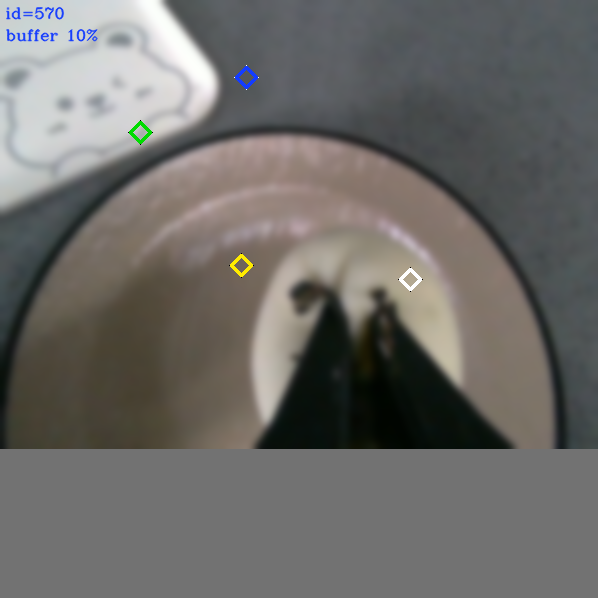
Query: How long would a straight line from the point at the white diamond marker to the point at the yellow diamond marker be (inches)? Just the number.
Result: 5.3
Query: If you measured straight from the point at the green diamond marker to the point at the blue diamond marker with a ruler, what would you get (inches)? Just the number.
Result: 3.2
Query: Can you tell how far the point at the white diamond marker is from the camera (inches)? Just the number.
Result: 4.1
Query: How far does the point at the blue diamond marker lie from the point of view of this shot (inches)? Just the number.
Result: 12.4
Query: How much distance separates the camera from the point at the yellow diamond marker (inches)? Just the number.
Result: 9.0
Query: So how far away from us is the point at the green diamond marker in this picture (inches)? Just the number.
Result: 11.2
